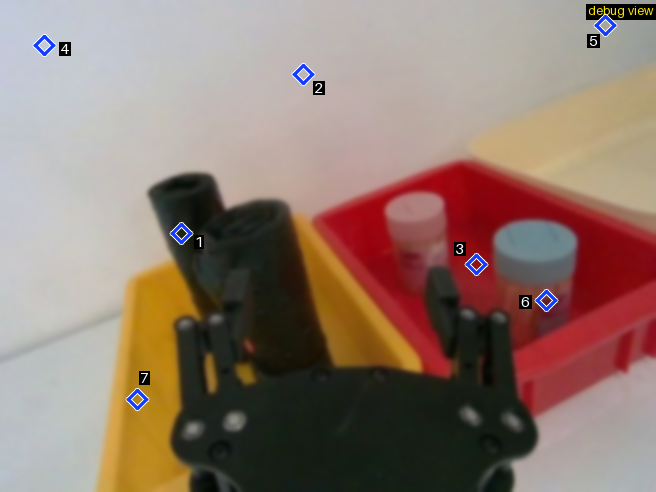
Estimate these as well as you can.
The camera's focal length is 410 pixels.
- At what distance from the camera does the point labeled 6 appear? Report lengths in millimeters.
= 260
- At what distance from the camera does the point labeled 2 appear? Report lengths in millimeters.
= 421
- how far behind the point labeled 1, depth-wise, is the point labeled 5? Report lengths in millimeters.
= 248
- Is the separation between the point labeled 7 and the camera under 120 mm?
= no
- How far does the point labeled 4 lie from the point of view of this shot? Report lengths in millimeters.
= 338
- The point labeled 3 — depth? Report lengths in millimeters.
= 383
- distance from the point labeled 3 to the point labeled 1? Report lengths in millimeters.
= 264
